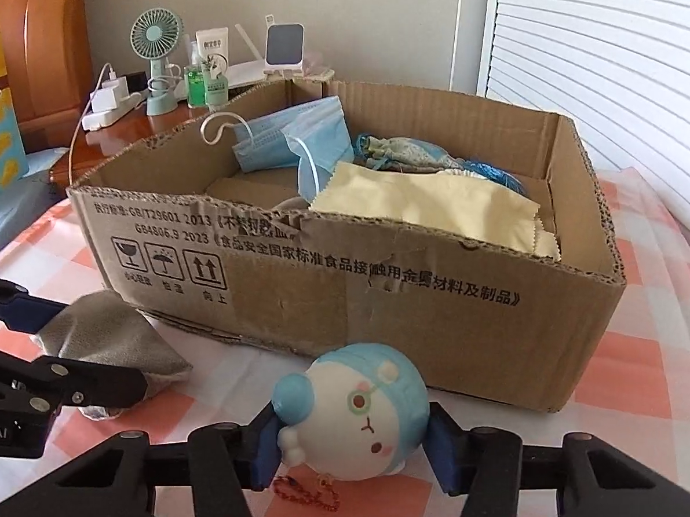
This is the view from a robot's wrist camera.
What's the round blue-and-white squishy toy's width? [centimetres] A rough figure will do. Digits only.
4
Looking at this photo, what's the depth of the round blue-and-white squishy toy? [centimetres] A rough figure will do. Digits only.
12
